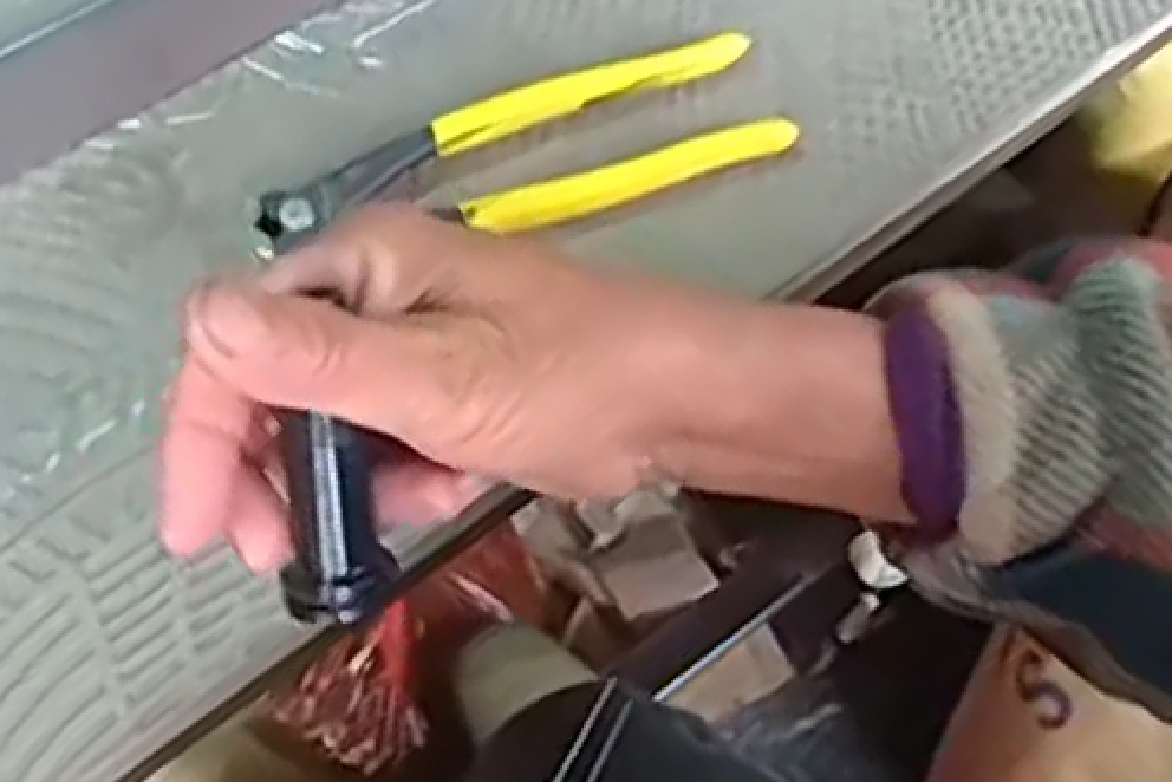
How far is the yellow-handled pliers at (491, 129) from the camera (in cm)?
42.8
